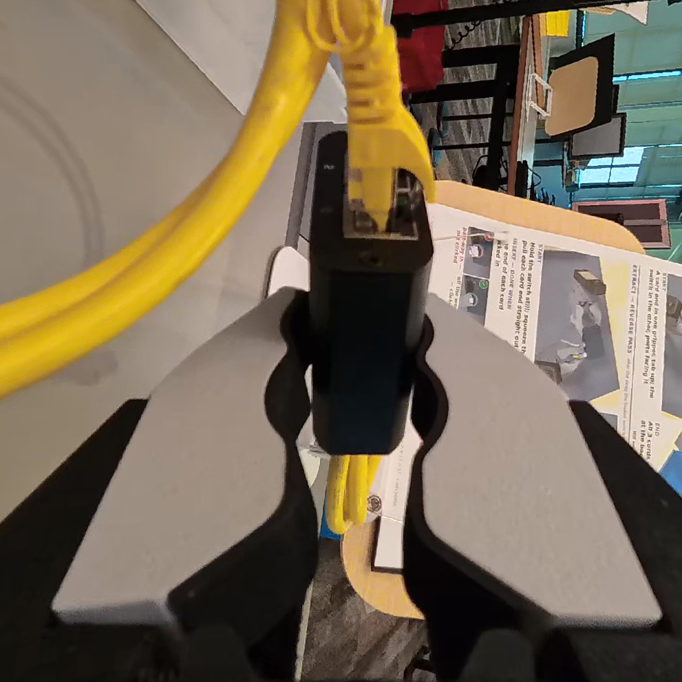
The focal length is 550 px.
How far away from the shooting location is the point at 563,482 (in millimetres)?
77

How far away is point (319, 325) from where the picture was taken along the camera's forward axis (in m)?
0.10

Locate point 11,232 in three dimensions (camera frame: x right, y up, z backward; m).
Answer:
(-0.154, 0.051, -0.271)

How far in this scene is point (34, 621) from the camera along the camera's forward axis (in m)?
0.06

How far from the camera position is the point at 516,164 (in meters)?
2.34

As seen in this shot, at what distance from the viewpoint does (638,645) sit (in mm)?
58

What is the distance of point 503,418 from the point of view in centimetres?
8.8

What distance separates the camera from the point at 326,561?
7.890 ft

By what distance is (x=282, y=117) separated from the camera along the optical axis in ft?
0.27

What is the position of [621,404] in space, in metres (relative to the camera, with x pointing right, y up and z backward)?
(0.236, -0.052, -0.449)

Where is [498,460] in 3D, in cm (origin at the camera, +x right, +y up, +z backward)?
(2.4, -1.8, -8.1)

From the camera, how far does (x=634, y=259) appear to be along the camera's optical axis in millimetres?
472
